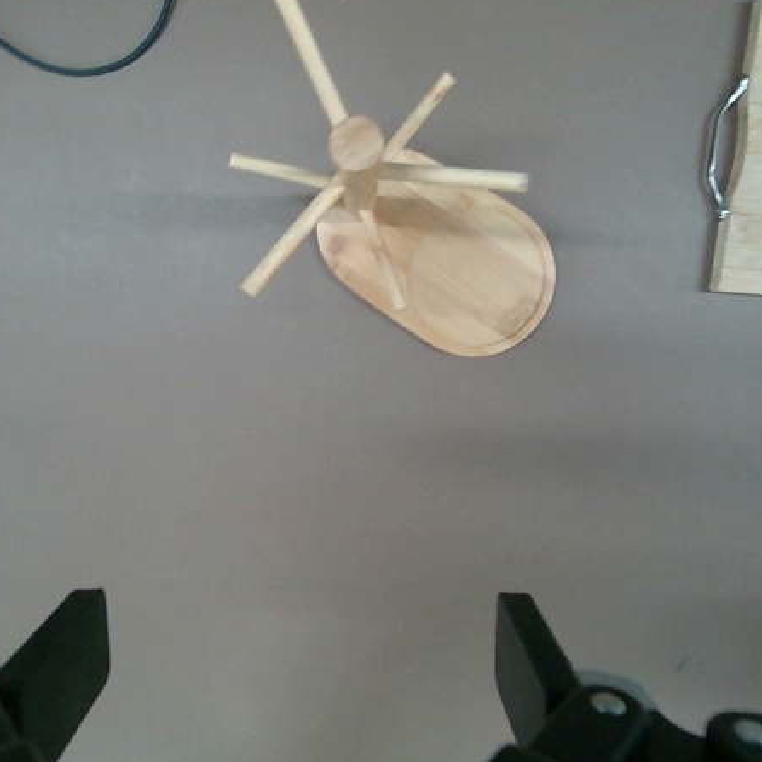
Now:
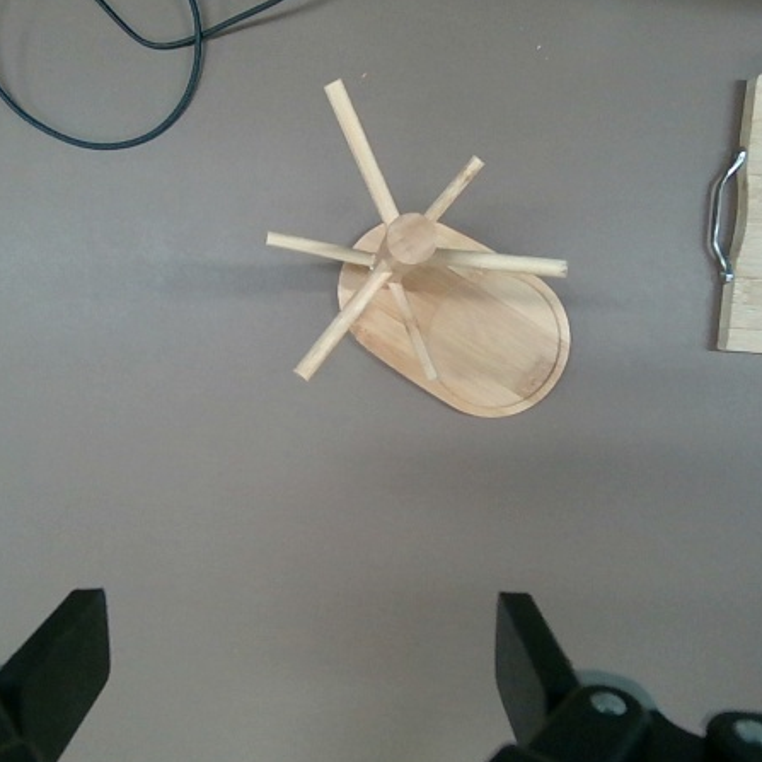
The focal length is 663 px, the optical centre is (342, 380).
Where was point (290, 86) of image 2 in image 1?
[269, 8]
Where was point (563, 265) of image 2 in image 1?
[522, 178]
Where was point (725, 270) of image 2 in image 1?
[720, 206]
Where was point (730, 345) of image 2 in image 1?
[723, 285]
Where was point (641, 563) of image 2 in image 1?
[623, 508]
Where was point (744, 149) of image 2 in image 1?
[746, 76]
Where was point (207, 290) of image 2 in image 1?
[184, 223]
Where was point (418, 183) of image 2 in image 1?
[401, 112]
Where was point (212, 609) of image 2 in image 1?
[190, 544]
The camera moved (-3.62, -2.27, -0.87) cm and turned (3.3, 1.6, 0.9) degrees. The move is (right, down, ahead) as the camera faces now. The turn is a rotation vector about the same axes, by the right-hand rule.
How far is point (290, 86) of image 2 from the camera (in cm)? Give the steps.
Match in image 1: (269, 8)
Lens distortion: small
Without the rotation = (269, 8) rotated by (-3.3, -1.6, -0.9) degrees = (247, 57)
Parallax in x = 247 - 290 = -43 px
Pixels from centre = 247 - 342 = -95 px
Depth = (focal length * move right - pixels from centre * move ahead) / parallax = (663 * (-3.62) - (-95) * (-0.87)) / (-43) = (-2400.06 - 82.65) / (-43) = -2482.71 / (-43) = 57.7 cm
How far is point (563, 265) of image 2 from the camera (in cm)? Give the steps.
Match in image 1: (522, 178)
Lens distortion: small
Without the rotation = (522, 178) rotated by (-3.3, -1.6, -0.9) degrees = (497, 218)
Parallax in x = 497 - 563 = -66 px
Pixels from centre = 497 - 342 = 155 px
Depth = (focal length * move right - pixels from centre * move ahead) / parallax = (663 * (-3.62) - 155 * (-0.87)) / (-66) = (-2400.06 - (-134.85)) / (-66) = -2265.21 / (-66) = 34.3 cm
